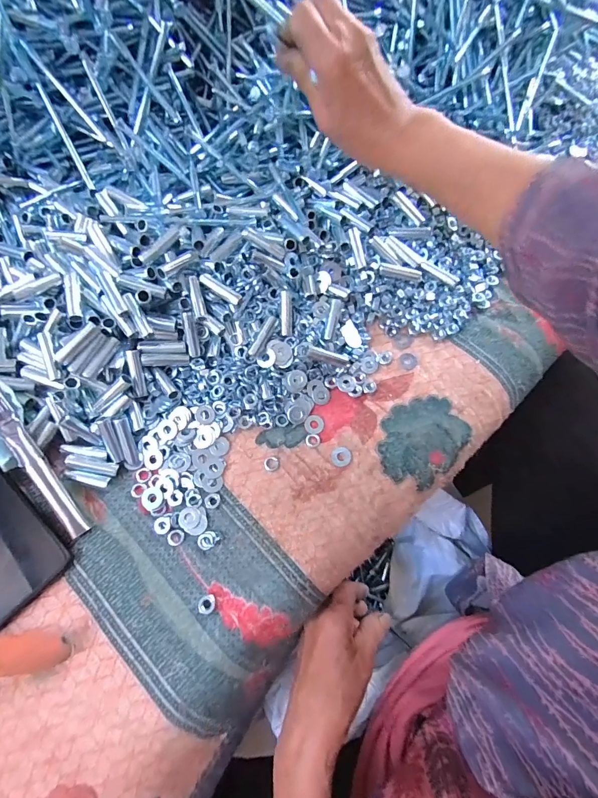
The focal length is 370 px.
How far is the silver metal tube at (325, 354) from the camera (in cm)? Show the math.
Edge pixels: (306, 350), (349, 363)
Actual size ≈ 4.3 cm
Size in the image = √((349 - 306)² + (363 - 350)²) = 45 px
Depth = focal length · actual size / size in the image = 370 · 4.3 / 45 = 35.4 cm
